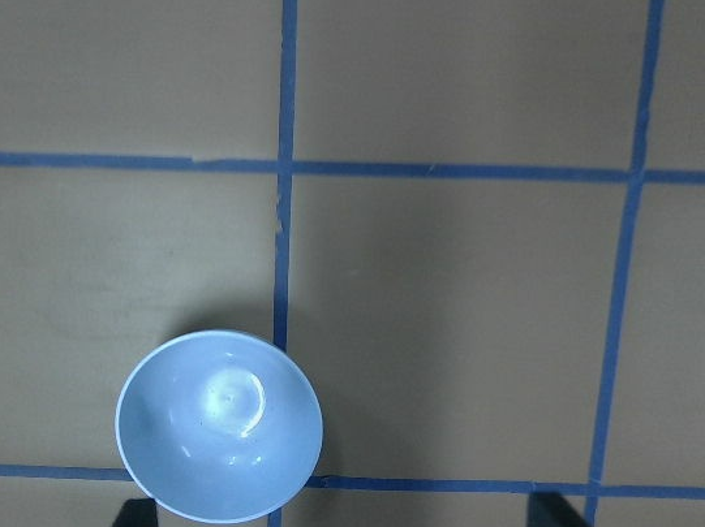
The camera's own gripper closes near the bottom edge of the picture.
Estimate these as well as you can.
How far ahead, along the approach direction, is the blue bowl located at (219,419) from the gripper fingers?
11.2 in
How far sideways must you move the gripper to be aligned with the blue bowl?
2.7 in to the left
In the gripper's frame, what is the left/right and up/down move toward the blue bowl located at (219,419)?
2.7 in to the left / 2.8 in down
